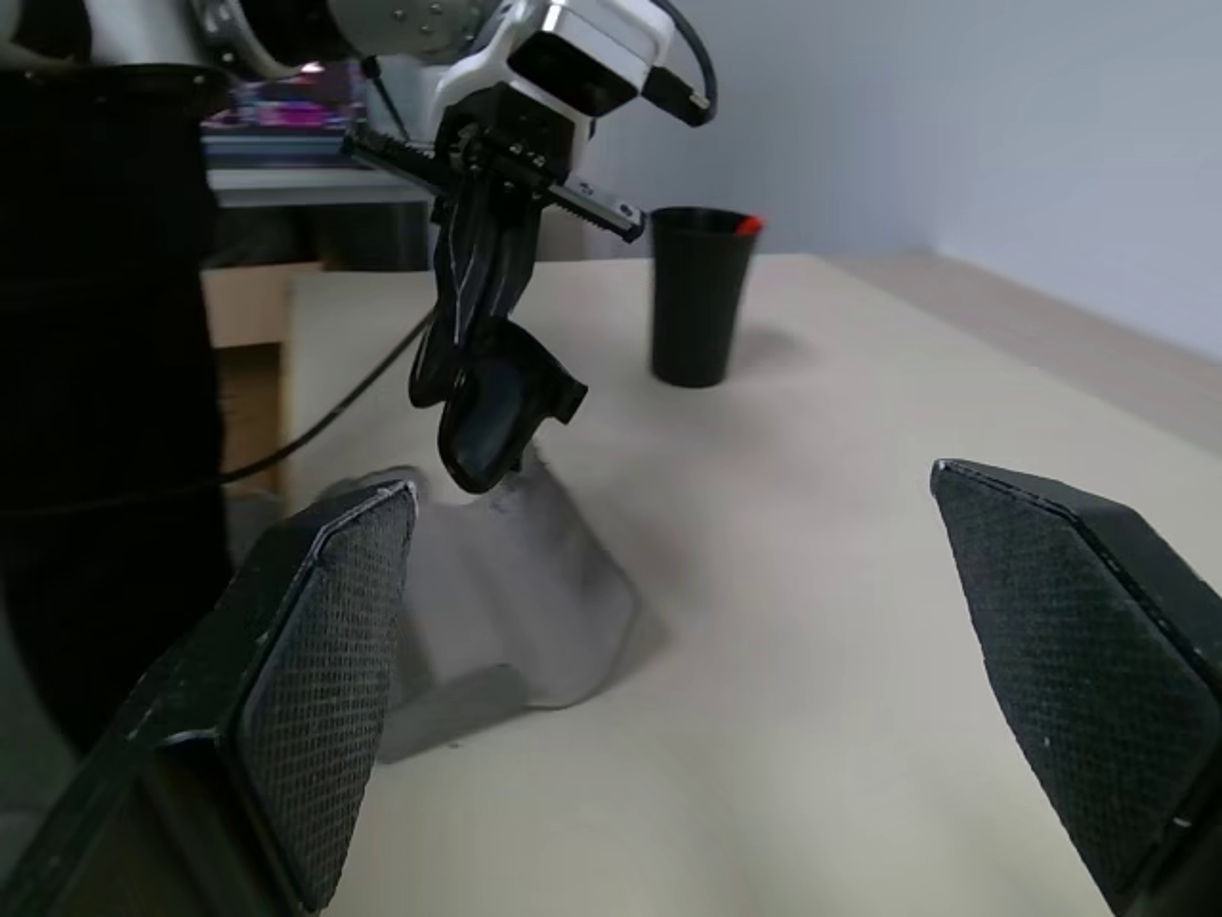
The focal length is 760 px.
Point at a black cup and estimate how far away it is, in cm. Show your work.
Location: (684, 342)
Edges: (655, 298), (739, 298)
Apparent size = 739 - 655 = 84 px
True size ~ 5.8 cm
Distance from the camera = focal length * true size / apparent size = 760 * 5.8 / 84 = 52.5 cm
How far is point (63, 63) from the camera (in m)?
0.302
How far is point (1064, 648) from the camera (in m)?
0.074
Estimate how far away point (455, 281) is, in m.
0.275
